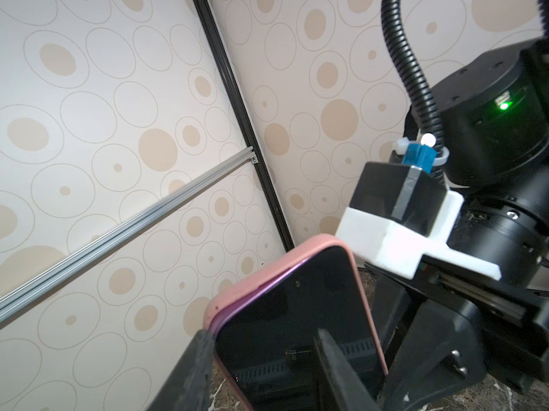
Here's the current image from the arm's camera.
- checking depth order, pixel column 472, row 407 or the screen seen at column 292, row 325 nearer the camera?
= screen seen at column 292, row 325
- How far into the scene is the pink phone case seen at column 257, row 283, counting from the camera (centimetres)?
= 9.8
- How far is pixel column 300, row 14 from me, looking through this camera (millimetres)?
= 614
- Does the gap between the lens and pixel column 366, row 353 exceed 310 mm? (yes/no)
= No
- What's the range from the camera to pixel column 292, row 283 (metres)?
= 0.104
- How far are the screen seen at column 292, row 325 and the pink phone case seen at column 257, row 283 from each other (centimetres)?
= 2.5
